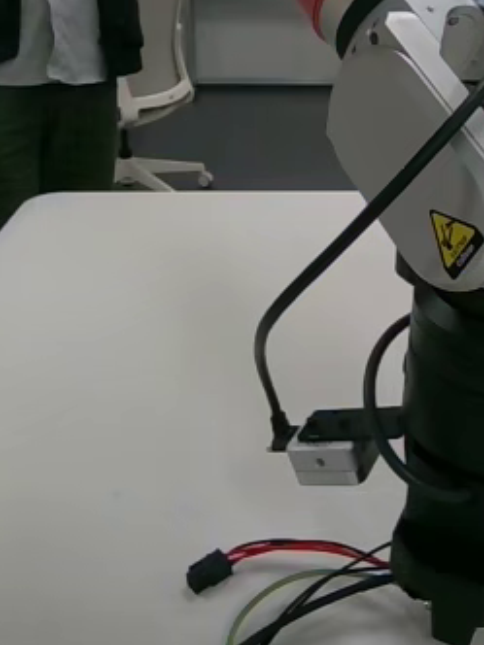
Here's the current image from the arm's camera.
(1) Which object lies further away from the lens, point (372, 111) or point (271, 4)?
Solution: It's point (271, 4).
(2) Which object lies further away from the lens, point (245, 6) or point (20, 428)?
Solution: It's point (245, 6).
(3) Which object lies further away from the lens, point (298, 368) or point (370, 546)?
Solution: It's point (298, 368).
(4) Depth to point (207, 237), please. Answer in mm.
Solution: I'd say 936 millimeters.
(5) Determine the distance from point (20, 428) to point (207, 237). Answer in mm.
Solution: ~395 millimeters
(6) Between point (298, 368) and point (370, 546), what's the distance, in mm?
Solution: About 211 millimeters, straight-line.
